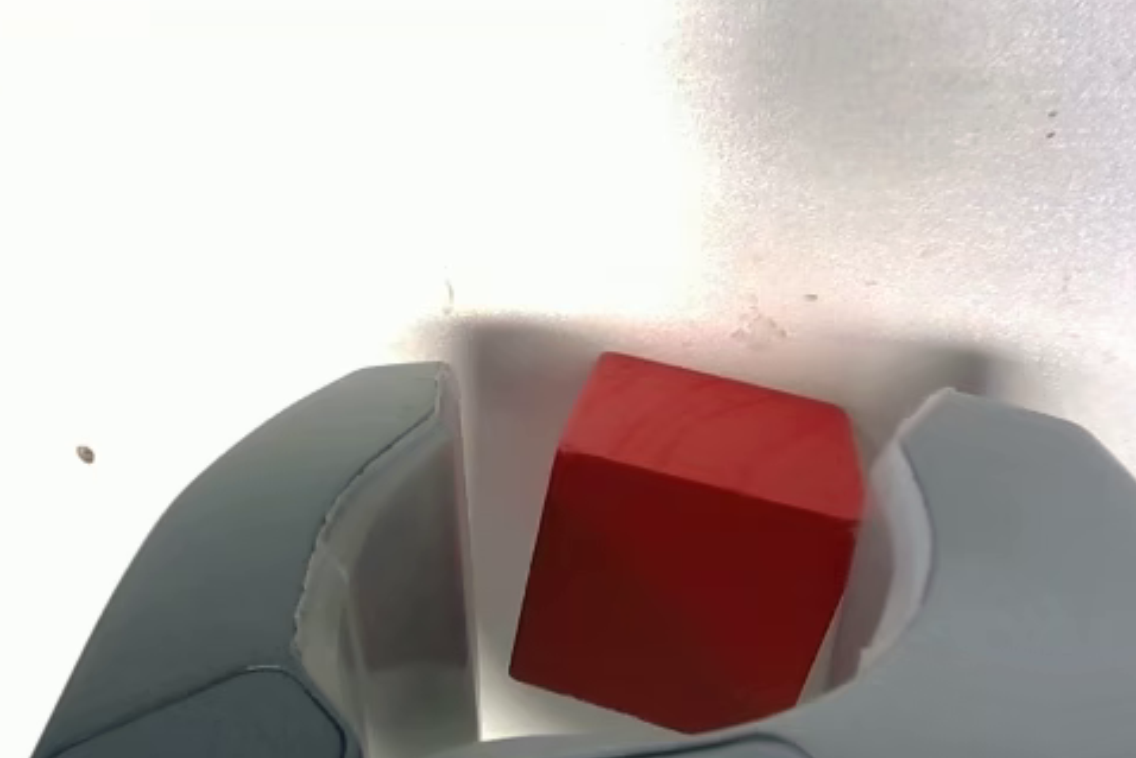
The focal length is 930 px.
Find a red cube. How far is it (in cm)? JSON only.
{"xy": [692, 540], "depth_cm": 11.6}
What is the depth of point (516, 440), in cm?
16.4
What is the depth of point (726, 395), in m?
0.140
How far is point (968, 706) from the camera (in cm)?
6.3
